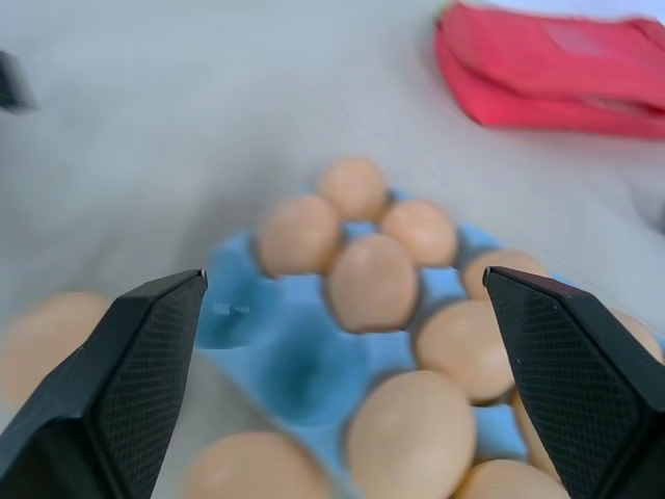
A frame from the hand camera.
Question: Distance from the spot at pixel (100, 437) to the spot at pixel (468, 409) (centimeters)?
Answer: about 11.8 cm

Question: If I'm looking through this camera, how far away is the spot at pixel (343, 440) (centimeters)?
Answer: about 14.7 cm

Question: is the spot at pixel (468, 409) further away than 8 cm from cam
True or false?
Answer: true

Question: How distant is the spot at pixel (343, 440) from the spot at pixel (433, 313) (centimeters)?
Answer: about 7.2 cm

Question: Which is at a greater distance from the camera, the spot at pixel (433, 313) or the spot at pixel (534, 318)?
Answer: the spot at pixel (433, 313)

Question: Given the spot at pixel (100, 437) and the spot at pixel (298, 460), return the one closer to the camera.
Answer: the spot at pixel (100, 437)

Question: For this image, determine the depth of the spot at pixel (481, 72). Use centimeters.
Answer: about 36.1 cm

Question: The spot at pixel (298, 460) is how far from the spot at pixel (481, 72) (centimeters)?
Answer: about 35.3 cm

